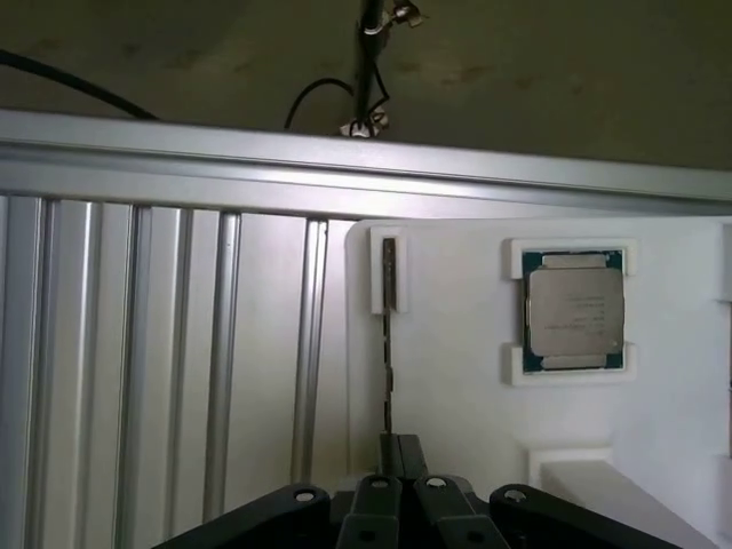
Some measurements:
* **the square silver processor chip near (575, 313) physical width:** 4 centimetres.
